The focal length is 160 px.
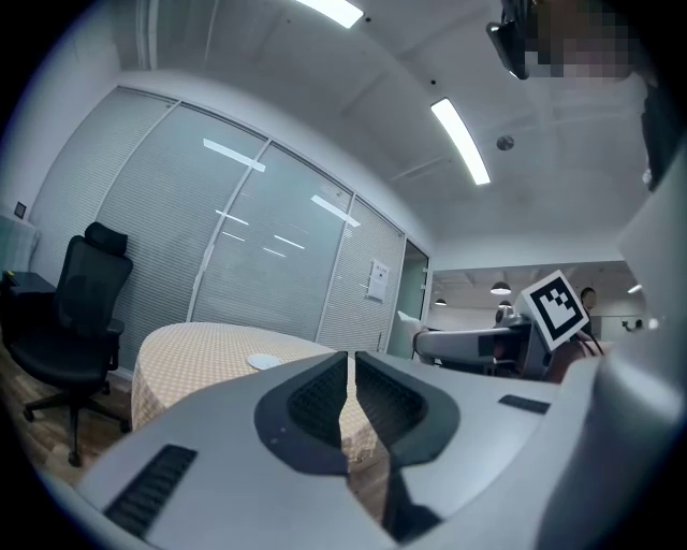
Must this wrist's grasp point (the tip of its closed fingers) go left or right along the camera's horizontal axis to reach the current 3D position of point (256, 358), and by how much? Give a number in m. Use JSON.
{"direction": "left", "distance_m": 0.364}

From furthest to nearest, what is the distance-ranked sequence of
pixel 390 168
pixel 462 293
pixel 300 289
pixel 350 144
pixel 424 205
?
pixel 462 293, pixel 424 205, pixel 390 168, pixel 350 144, pixel 300 289

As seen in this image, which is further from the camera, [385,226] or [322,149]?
[385,226]

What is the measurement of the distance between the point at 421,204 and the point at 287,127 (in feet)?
8.537

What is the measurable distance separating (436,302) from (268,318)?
16.539 feet

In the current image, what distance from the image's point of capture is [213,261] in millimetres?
993

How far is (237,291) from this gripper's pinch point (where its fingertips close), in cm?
128.7

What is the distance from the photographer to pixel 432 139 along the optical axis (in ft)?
5.958

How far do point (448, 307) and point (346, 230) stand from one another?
4707mm

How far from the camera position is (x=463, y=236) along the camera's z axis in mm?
2572

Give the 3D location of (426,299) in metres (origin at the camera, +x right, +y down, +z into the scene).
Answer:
(1.478, 0.466, 2.759)

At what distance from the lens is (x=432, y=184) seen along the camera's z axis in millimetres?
2565

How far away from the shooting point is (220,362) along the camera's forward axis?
1.401ft

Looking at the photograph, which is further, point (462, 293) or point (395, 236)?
point (462, 293)

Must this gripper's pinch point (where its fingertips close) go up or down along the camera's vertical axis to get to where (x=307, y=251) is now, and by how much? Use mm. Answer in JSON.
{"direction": "up", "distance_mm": 253}

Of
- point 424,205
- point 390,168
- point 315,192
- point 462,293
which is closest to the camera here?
point 315,192

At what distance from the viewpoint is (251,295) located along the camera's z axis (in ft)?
3.795

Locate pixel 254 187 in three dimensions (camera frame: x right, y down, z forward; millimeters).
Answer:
(-765, -730, 1173)

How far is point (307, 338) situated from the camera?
1416 millimetres

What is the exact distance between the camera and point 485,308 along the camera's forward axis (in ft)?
12.714

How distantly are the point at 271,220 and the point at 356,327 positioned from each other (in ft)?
4.546

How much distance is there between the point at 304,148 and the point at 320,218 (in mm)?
806

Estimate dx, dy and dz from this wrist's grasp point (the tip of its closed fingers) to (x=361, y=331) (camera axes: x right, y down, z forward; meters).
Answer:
(0.172, 0.613, 1.693)

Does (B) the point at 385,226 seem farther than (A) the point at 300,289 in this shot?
Yes

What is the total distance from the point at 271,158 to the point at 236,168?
33.8 cm

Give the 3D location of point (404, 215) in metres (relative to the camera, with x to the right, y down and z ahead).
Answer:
(0.943, -0.940, 2.445)

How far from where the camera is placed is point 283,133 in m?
1.299
